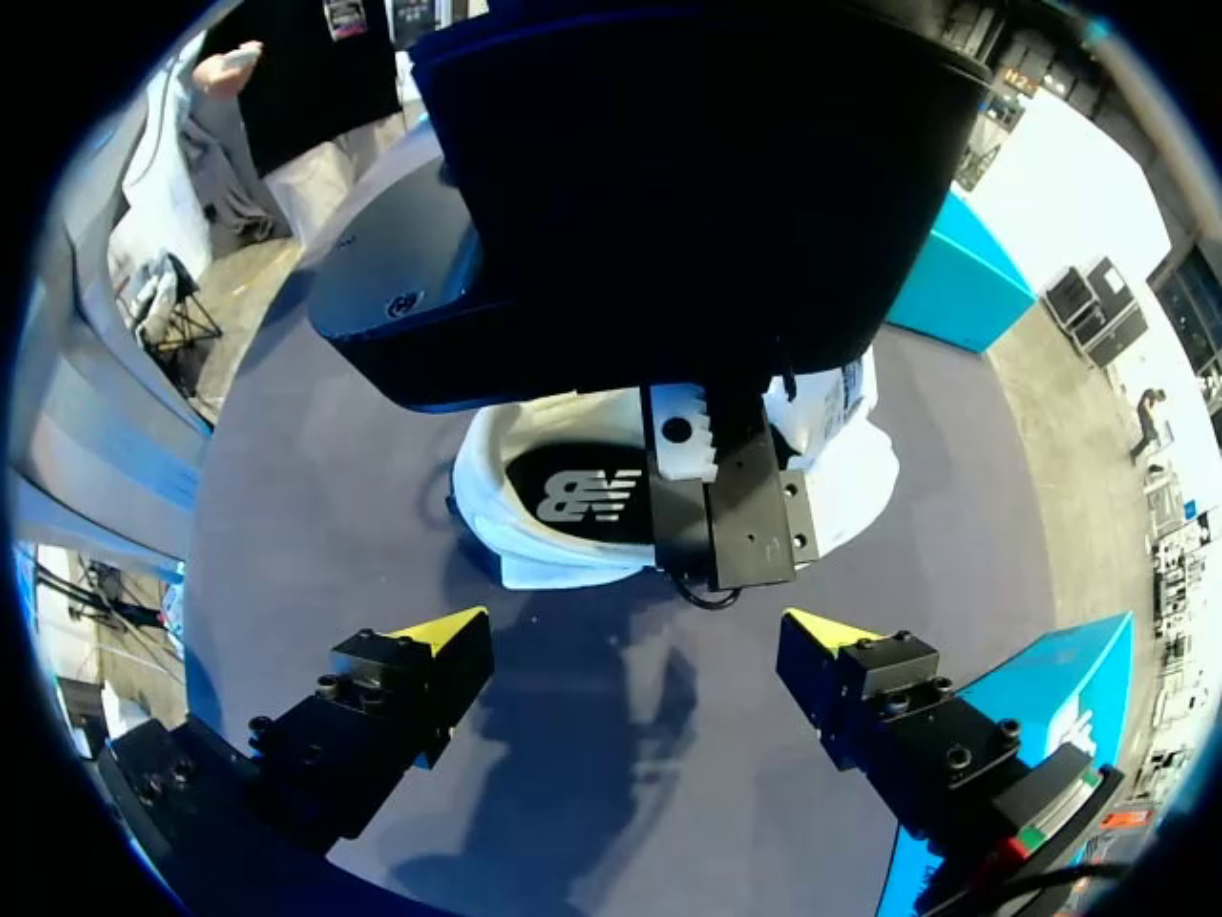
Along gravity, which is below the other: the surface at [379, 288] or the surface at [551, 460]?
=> surface at [551, 460]
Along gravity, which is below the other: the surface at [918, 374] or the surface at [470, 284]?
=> surface at [918, 374]
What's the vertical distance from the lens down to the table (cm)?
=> 25.3
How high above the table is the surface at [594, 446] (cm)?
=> 4.7
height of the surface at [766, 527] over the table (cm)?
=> 18.5
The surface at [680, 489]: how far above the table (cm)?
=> 18.4
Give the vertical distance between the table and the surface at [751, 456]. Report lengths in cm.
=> 18.6
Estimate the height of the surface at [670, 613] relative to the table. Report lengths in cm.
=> 0.0
